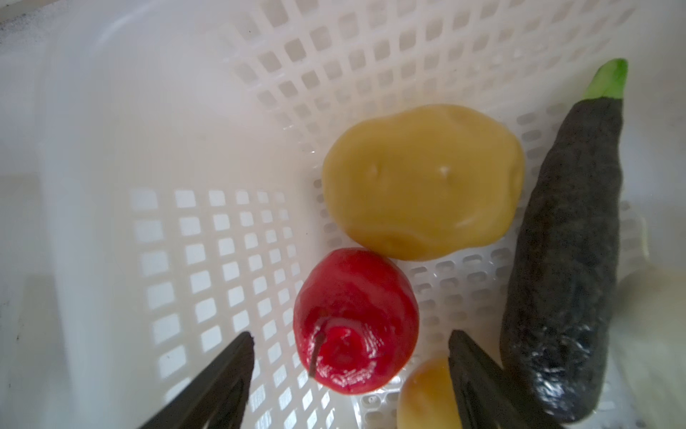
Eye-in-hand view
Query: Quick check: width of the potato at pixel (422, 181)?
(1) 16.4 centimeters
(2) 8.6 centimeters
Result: 2
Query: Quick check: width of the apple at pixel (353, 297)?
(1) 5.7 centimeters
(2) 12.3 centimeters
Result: 1
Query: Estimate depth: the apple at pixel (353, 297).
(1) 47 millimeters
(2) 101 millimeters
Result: 2
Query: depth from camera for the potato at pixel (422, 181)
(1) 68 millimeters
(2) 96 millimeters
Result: 2
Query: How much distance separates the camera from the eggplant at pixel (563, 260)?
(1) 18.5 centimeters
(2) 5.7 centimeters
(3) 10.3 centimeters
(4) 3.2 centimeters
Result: 3
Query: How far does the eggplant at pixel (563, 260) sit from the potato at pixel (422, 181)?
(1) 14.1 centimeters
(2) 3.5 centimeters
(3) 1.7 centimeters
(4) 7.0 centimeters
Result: 4
